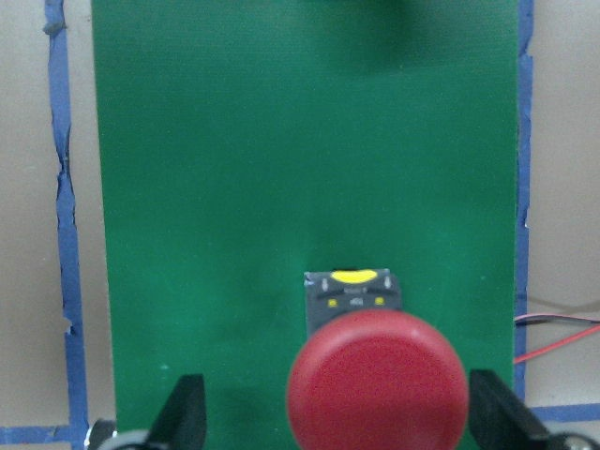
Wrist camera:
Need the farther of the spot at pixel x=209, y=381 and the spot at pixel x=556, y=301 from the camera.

The spot at pixel x=556, y=301 is the more distant one.

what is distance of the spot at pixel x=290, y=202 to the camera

Close to 157 mm.

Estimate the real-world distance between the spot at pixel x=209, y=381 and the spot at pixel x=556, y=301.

The distance is about 188 mm.

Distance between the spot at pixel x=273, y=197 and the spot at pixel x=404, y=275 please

The distance is about 56 mm.

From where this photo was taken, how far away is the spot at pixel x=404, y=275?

It's 159 mm away.

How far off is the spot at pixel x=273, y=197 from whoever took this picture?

The depth is 157 mm.

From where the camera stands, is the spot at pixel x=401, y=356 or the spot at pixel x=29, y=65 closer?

Closer: the spot at pixel x=401, y=356

